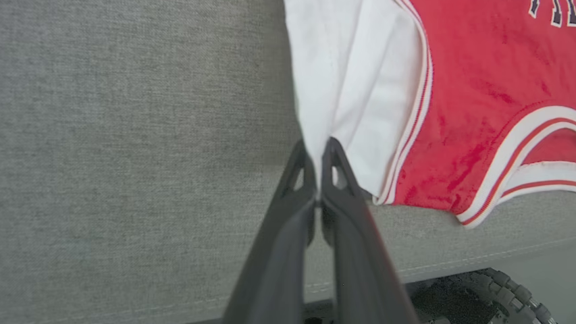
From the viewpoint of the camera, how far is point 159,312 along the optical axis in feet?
0.554

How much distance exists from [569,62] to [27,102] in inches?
12.85

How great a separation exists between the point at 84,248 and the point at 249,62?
0.110m

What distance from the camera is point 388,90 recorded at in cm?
16.2

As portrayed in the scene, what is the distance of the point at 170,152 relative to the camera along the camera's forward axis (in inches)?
6.00

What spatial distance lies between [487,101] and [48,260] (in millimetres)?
247

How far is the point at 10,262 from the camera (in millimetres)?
143

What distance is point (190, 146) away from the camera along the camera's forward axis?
155 millimetres

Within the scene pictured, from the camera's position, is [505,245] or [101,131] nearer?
[101,131]

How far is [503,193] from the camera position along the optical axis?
0.714 ft

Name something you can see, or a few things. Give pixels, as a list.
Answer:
- white sleeve [340,55]

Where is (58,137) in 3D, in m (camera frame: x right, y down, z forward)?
(-0.094, -0.010, 0.138)

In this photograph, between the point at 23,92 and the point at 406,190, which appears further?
the point at 406,190

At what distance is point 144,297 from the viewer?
164 mm

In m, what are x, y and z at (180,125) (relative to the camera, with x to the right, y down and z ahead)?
(-0.049, -0.017, 0.152)

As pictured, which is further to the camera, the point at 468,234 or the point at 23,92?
the point at 468,234

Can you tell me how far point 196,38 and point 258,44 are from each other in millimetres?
29

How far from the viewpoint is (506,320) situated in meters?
0.462
